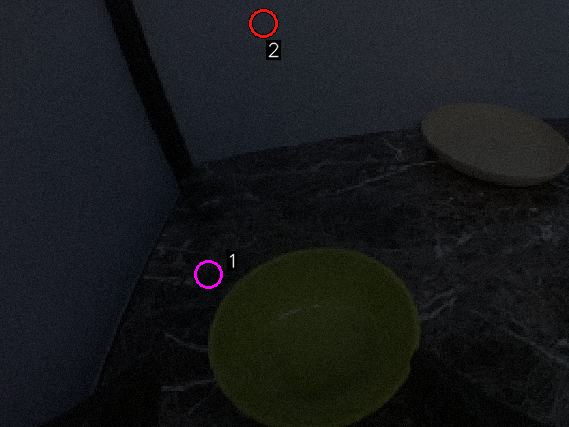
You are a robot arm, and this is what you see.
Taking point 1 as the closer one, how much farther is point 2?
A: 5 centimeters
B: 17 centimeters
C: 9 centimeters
C: 9 centimeters
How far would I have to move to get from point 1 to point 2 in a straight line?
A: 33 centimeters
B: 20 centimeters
A: 33 centimeters
